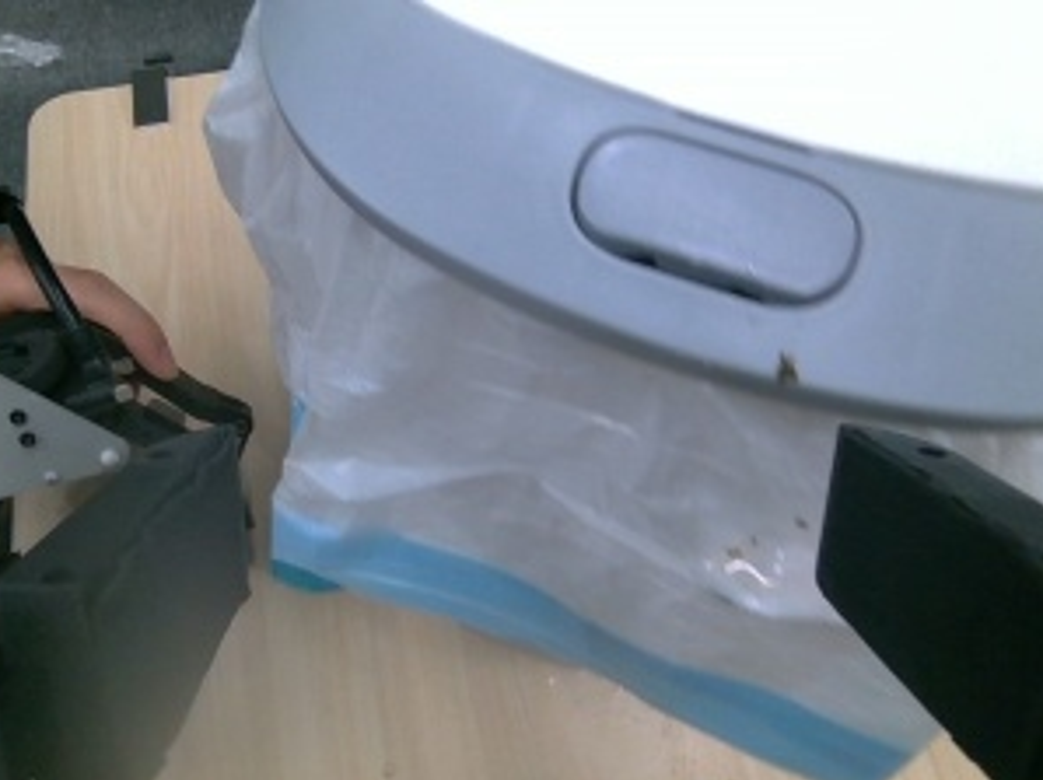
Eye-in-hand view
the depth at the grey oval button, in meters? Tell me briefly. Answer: Around 0.110m.
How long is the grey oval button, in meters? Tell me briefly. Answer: Around 0.041m long.
